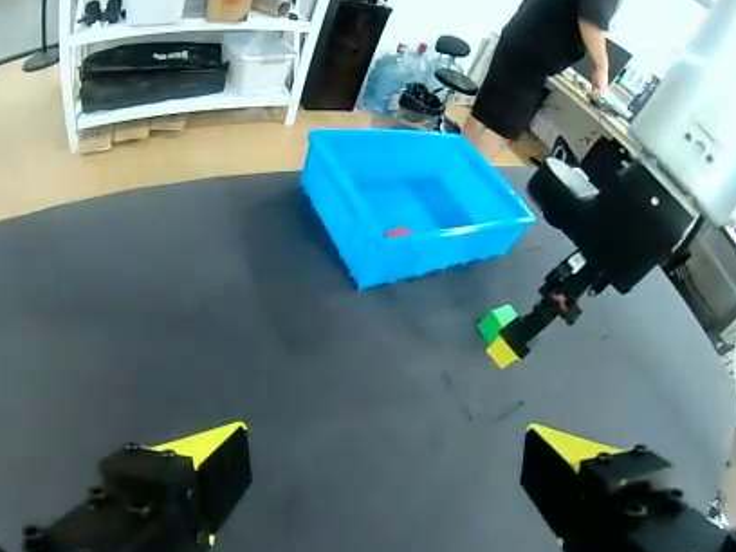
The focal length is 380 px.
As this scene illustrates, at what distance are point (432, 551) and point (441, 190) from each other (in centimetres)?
42.8

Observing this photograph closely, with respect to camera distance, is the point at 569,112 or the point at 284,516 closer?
the point at 284,516

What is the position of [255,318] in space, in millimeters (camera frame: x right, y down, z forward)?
(-93, 34, 303)

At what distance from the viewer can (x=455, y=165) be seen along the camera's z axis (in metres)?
0.495

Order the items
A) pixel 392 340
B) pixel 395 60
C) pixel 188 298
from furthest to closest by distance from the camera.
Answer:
1. pixel 395 60
2. pixel 392 340
3. pixel 188 298

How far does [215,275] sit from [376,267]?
14.3 cm

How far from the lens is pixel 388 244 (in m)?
0.306

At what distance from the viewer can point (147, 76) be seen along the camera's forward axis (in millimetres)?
1266

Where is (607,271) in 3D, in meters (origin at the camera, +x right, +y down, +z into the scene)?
(0.156, -0.004, 0.214)

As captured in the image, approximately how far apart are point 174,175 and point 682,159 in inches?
61.80

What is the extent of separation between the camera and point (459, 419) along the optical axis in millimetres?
300

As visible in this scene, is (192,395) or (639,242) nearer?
(639,242)

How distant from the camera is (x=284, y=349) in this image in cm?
29.5

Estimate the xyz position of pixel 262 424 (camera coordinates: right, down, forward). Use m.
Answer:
(-0.077, 0.106, 0.250)

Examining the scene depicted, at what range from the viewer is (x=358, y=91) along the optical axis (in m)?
1.999

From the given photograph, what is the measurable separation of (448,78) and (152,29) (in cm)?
168.6

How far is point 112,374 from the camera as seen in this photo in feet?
0.757

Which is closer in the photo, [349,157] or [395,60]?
[349,157]

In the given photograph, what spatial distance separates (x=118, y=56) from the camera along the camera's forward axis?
3.922ft

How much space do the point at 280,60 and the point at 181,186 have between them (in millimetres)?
1493

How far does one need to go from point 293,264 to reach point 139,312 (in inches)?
5.84

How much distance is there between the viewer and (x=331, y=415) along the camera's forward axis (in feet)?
0.889

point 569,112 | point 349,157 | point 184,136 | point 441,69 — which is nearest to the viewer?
point 349,157
